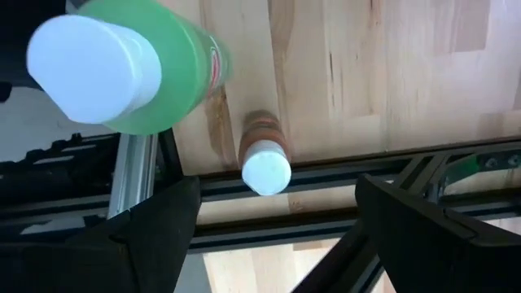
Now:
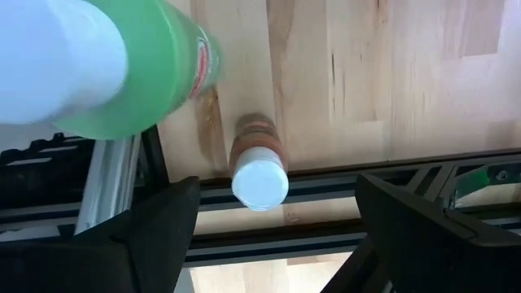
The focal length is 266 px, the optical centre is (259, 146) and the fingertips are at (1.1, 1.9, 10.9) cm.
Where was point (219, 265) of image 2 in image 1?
[229, 251]
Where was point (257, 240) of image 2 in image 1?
[265, 227]
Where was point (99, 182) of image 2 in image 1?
[125, 176]
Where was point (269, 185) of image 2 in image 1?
[273, 174]
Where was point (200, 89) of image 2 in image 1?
[212, 90]
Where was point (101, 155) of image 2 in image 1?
[125, 152]
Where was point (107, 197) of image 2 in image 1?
[133, 189]
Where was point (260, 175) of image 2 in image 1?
[265, 165]
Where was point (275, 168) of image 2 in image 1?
[279, 159]
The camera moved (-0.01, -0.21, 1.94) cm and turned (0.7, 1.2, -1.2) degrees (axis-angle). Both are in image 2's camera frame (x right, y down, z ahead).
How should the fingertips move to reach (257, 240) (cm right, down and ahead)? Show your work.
Match in image 1: (265, 227)
Lens distortion: small
Corrected for the turn = (265, 227) rotated by (-0.7, -1.2, 1.2) degrees = (258, 231)
Shift in y = 231 - 240 = -9 px, too small to triangulate
Estimated depth: about 24.0 cm
Right of the camera = (x - centre x) * depth / focal length = (257 - 259) * 24.0 / 266 = -0.2 cm
Down from the camera = (y - centre y) * depth / focal length = (240 - 146) * 24.0 / 266 = 8.5 cm
Offset = (right, down, depth) - fingertips = (-0.2, 8.5, 24.0) - (1.1, 1.9, 10.9) = (-1.3, 6.6, 13.1) cm
Between the fingers? no
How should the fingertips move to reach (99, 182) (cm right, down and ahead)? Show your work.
Match in image 1: (125, 176)
Lens distortion: small
Corrected for the turn = (125, 176) rotated by (-0.7, -1.2, 1.2) degrees = (117, 177)
Shift in x = 117 - 99 = 18 px
Pixels from centre = 117 - 259 = -142 px
Depth = (focal length * move right - pixels from centre * move ahead) / shift = (266 * (-0.01) - (-142) * 1.94) / 18 = (-2.66 - (-275.48)) / 18 = 272.82 / 18 = 15.2 cm
Right of the camera = (x - centre x) * depth / focal length = (99 - 259) * 15.2 / 266 = -9.1 cm
Down from the camera = (y - centre y) * depth / focal length = (182 - 146) * 15.2 / 266 = 2.1 cm
Offset = (right, down, depth) - fingertips = (-9.1, 2.1, 15.2) - (1.1, 1.9, 10.9) = (-10.2, 0.2, 4.3) cm
Between the fingers? no
